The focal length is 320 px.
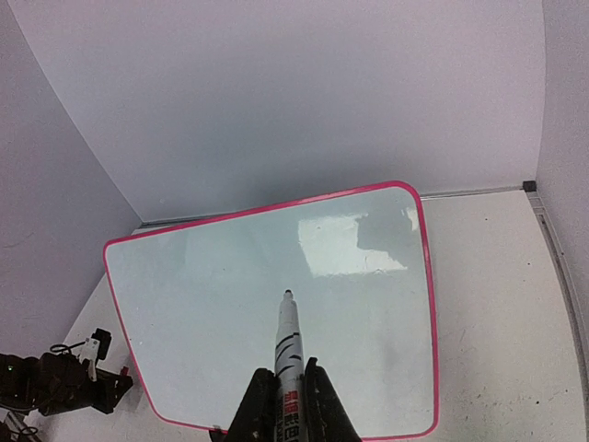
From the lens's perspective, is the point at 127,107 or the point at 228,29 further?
the point at 127,107

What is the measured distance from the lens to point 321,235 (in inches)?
12.10

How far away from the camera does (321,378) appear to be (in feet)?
0.273

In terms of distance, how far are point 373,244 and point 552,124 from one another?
1.504 feet

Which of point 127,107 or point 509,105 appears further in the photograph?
point 127,107

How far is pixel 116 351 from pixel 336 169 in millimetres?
641

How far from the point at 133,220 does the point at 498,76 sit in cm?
110.9

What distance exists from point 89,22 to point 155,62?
0.217 meters

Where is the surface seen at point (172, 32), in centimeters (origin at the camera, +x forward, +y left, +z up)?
(53.3, 23.2, 38.1)

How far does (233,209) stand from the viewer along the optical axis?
2.830ft

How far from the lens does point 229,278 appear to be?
1.128 feet

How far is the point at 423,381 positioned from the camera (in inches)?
11.48

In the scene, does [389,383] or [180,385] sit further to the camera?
[180,385]

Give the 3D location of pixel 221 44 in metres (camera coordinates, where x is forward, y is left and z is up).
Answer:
(0.536, 0.128, 0.340)

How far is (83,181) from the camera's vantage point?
833 millimetres

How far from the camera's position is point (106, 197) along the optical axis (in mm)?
914

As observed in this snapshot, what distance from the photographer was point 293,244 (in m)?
0.317
